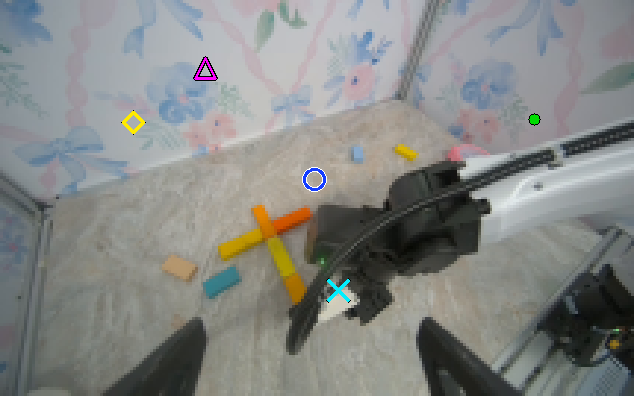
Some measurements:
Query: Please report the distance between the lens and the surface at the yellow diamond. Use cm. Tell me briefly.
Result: 52.5cm from the camera.
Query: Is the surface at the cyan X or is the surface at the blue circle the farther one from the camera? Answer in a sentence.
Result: That would be the surface at the blue circle.
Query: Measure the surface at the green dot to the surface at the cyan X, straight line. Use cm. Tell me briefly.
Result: Looks like 72.8cm.
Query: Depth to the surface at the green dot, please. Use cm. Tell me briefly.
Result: Looks like 61.1cm.
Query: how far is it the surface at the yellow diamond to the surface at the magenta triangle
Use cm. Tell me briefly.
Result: Around 20.7cm, point to point.
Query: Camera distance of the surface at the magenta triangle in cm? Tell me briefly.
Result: 53.1cm, roughly.
